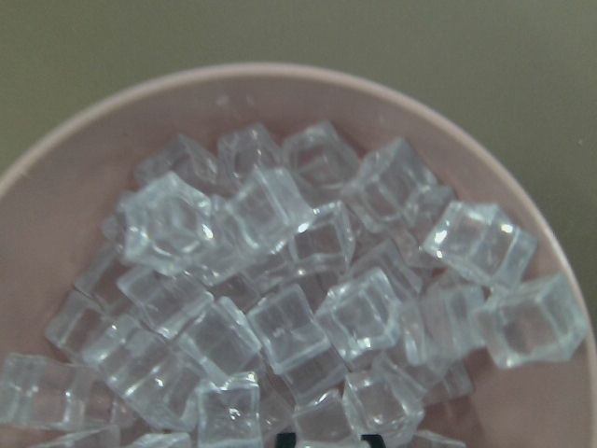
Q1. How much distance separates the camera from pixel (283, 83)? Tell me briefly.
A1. Looks like 0.143 m.

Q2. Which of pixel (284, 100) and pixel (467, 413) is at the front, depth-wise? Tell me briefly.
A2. Pixel (284, 100) is nearer the lens.

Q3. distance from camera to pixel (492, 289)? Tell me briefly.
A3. I'd say 0.159 m.

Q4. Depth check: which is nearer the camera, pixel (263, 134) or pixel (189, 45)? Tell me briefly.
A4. Pixel (263, 134) is nearer.

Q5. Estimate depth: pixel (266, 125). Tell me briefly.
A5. Approximately 0.168 m.

